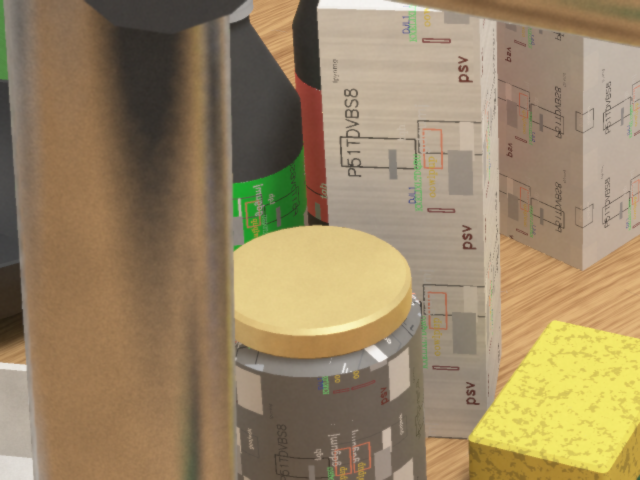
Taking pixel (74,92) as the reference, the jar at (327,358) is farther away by 0.347 metres.
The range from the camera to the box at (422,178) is 1.210 metres.
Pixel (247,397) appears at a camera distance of 1.146 metres.
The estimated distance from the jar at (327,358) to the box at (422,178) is 0.117 metres.
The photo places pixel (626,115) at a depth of 1.377 metres.
